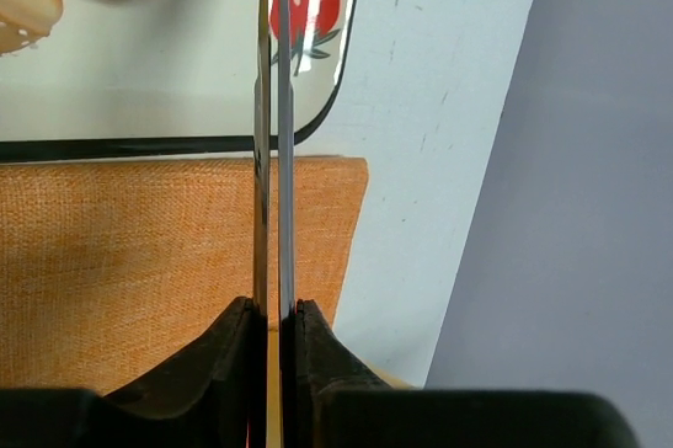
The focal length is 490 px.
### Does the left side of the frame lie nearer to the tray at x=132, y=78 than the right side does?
yes

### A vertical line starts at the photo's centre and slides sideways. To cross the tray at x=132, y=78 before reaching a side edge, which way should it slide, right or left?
left

